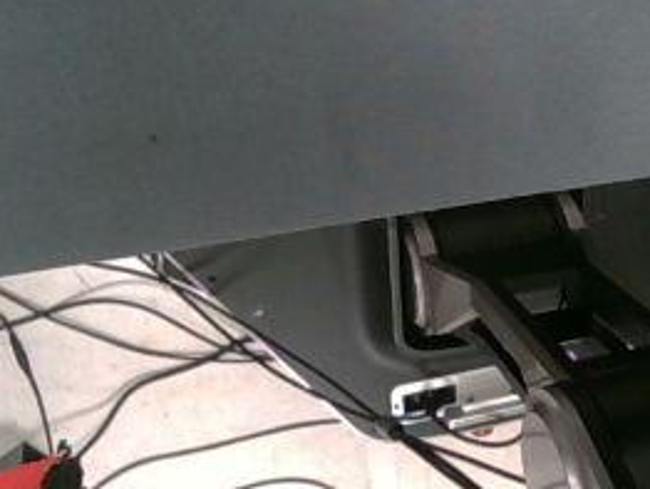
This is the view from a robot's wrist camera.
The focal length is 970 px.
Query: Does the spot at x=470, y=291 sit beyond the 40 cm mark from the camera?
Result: yes
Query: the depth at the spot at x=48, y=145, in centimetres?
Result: I'd estimate 22.0 cm.
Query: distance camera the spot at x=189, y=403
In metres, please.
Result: About 1.368 m.
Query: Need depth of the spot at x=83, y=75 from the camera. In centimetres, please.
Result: Roughly 21.3 cm from the viewpoint.
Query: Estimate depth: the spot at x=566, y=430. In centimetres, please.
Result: About 53.7 cm.
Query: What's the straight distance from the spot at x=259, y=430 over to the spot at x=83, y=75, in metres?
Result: Best guess: 1.249 m.
